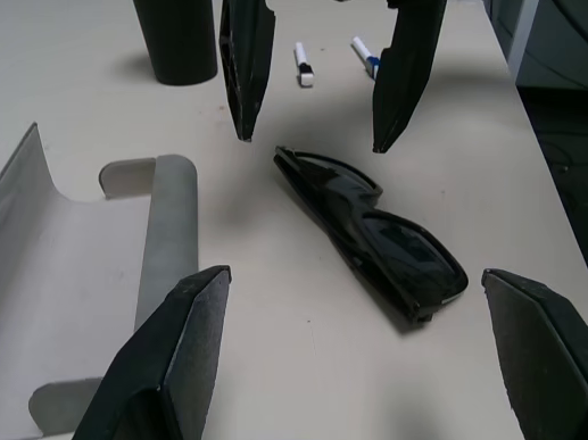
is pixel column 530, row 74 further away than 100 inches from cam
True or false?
false
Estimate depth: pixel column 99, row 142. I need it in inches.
13.1 inches from the camera.
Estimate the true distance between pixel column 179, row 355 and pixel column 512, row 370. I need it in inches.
Looks like 2.8 inches.
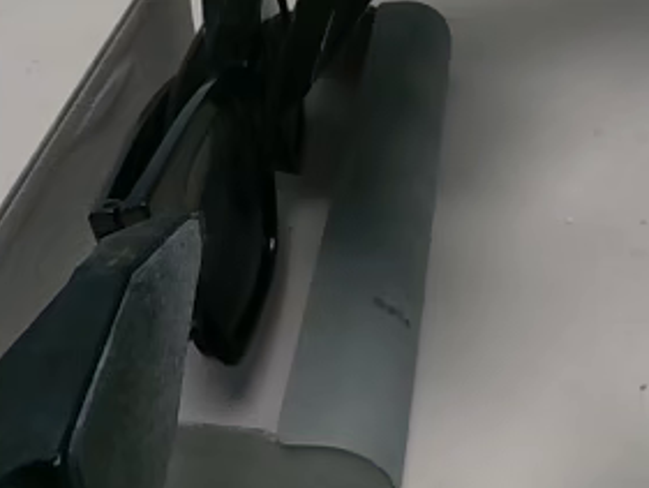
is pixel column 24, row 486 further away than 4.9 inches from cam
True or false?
false
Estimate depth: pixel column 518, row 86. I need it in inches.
10.4 inches from the camera.
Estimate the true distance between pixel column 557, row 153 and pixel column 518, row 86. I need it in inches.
Looks like 1.3 inches.
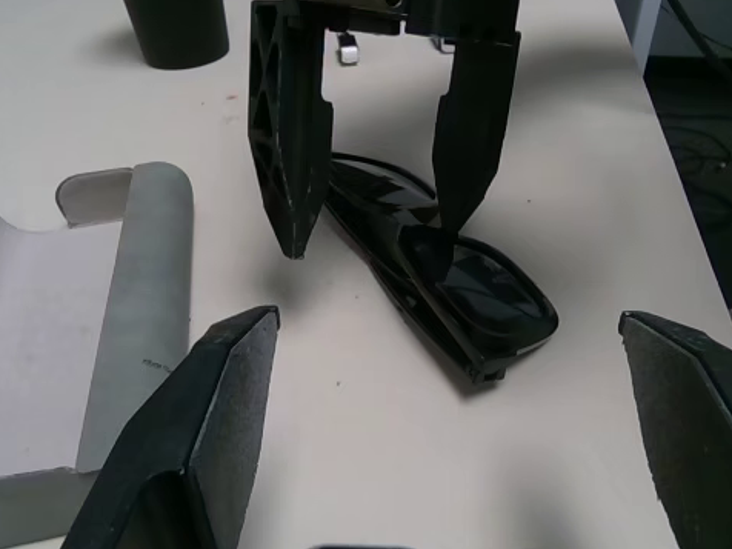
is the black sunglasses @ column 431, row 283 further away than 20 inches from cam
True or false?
false
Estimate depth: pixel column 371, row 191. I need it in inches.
10.2 inches from the camera.
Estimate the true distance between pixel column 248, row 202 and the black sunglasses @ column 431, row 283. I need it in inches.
Looks like 4.4 inches.
